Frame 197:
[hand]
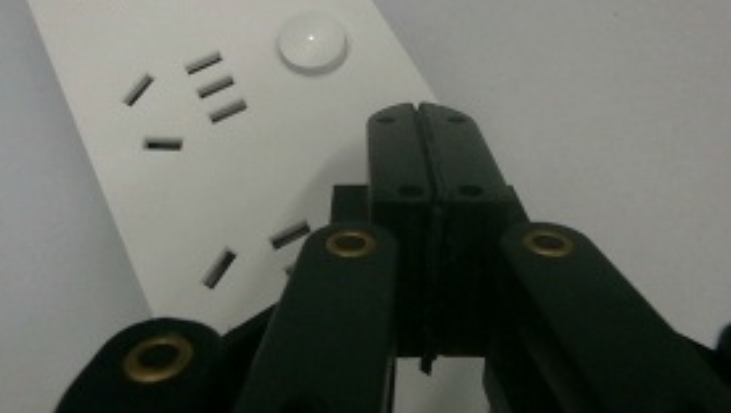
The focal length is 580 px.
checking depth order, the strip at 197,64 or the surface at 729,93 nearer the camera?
The strip at 197,64.

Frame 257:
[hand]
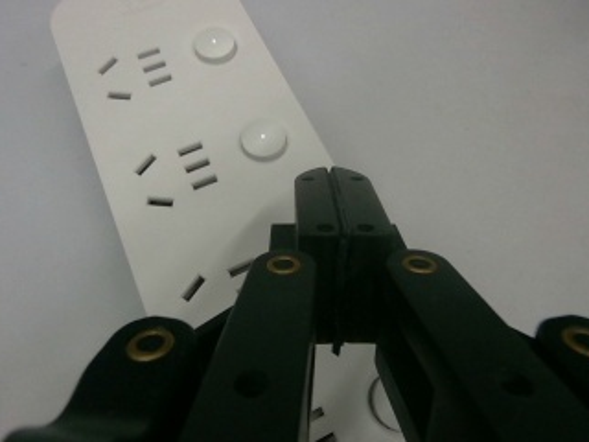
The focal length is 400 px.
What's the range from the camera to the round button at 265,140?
12.7 cm.

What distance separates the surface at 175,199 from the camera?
12.1 cm.

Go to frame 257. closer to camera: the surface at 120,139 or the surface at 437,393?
The surface at 437,393.

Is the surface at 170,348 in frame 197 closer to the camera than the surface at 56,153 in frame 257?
Yes.

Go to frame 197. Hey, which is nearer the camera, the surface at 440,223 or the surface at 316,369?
The surface at 316,369.

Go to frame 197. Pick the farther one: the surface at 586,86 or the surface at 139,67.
The surface at 586,86.

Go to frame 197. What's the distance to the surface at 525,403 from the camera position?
7.3 cm.

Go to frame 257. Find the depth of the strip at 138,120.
13.0 cm.

